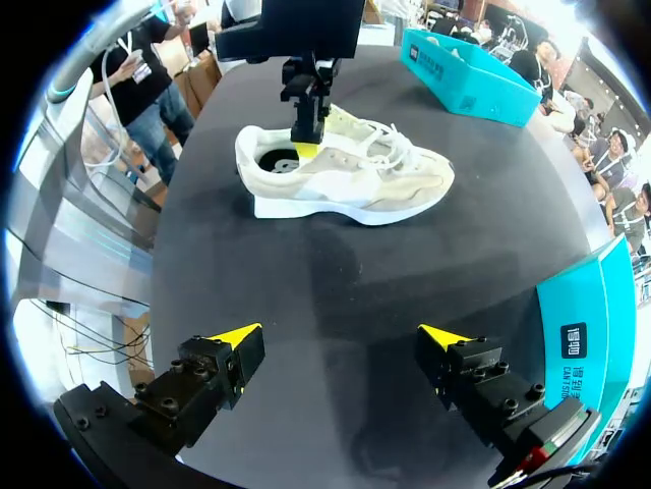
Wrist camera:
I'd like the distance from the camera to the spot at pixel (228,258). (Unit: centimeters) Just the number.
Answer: 27.4
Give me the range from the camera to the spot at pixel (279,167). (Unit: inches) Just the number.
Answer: 10.5
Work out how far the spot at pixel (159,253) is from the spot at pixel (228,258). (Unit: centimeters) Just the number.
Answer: 16.6
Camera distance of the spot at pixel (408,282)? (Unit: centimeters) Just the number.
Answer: 25.5
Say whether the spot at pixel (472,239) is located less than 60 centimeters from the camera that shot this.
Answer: Yep.
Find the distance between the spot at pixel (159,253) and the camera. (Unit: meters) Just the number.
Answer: 0.282
